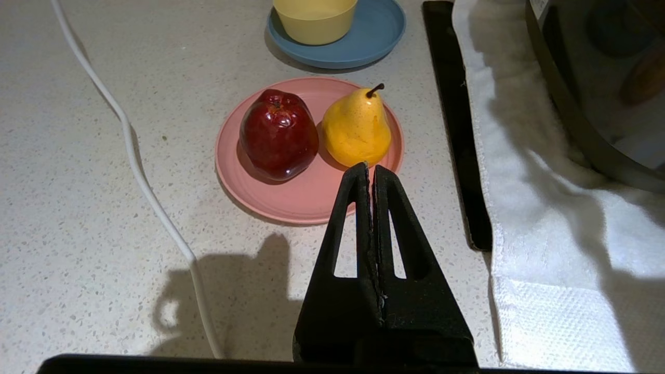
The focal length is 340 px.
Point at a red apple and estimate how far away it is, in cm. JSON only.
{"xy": [279, 135], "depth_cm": 29.8}
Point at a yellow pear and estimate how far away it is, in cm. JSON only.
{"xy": [358, 130], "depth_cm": 31.6}
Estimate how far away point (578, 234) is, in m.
0.317
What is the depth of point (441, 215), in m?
0.345
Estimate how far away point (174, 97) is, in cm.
43.2
